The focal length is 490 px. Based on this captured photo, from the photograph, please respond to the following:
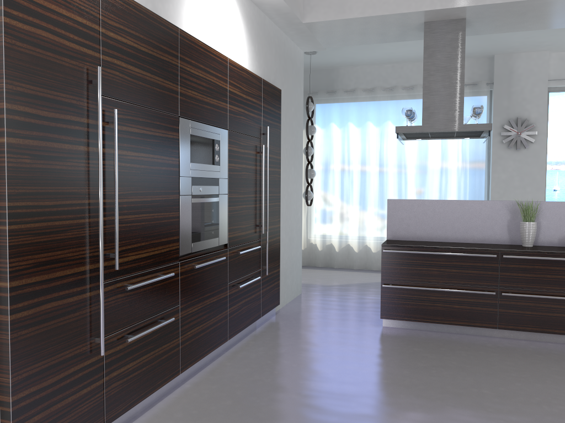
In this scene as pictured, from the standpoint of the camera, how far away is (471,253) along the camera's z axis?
4.67 metres

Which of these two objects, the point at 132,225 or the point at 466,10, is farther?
the point at 466,10

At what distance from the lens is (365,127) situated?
8.34 m

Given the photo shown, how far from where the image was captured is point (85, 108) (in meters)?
2.47

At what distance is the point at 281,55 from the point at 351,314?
9.98 ft

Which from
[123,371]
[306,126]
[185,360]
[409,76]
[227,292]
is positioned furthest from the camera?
[409,76]

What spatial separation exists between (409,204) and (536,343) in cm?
179

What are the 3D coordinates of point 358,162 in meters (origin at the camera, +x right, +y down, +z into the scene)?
(1.30, -0.83, 8.36)

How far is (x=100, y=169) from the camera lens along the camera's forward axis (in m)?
2.52

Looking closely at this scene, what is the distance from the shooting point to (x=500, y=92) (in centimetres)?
757

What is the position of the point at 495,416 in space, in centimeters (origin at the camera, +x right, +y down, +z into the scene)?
(133, 128, 305)

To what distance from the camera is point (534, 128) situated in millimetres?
7449

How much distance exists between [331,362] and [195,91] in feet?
7.80

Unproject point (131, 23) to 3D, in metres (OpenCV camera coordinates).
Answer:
(-0.87, -1.08, 2.81)

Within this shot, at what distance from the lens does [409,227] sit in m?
5.30

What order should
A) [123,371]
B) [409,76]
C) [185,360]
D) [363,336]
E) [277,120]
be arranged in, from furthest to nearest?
[409,76], [277,120], [363,336], [185,360], [123,371]

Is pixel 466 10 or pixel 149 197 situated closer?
pixel 149 197

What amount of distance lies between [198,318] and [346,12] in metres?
3.49

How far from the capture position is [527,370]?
12.5 ft

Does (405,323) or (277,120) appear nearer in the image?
(405,323)

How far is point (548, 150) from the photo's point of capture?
765 cm

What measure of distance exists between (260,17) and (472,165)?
4.54m

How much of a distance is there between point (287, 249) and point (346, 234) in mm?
2788
